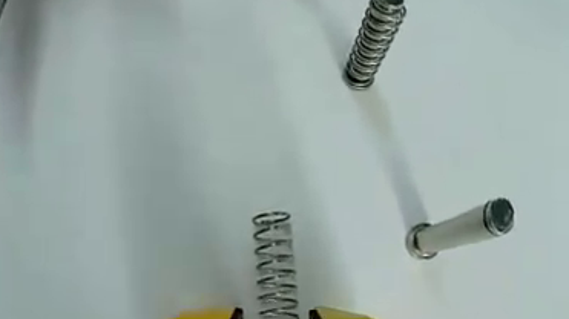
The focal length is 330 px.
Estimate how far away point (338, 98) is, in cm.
15.5
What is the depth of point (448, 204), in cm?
13.6
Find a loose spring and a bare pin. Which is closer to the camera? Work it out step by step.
Loose spring: at (278, 270), depth ≈ 12.5 cm
Bare pin: at (462, 230), depth ≈ 9.3 cm
Comparison: 9.3 < 12.5
Answer: bare pin
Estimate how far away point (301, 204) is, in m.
0.136
